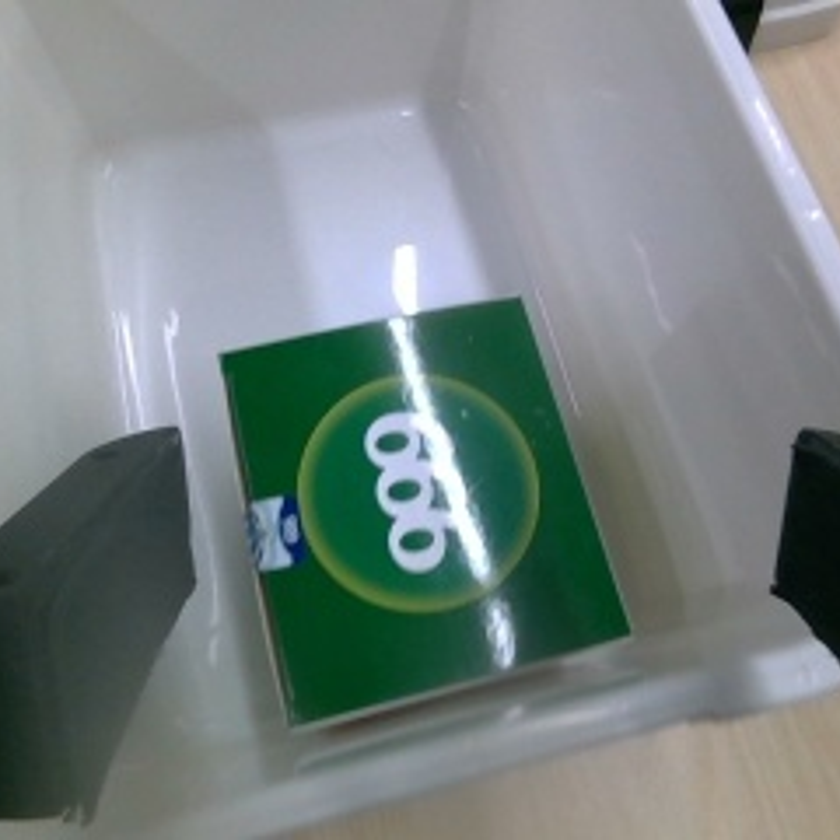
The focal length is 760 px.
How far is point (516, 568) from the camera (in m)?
0.164
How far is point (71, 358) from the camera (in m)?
0.221
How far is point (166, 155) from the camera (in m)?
0.286
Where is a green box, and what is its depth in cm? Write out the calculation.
Location: (439, 586)
Edges: (376, 322), (461, 683)
Size in the image = √((461 − 376)² + (683 − 322)²) = 371 px
Physical size ≈ 8.4 cm
Depth = focal length × physical size / size in the image = 760 × 8.4 / 371 = 17.2 cm
